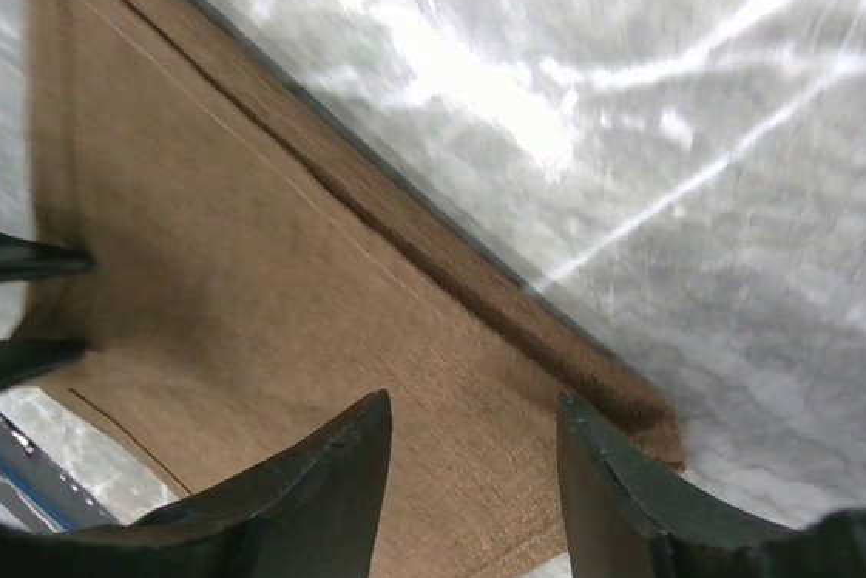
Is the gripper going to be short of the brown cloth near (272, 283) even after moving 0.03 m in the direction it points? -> yes
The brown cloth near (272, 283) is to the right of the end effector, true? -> no
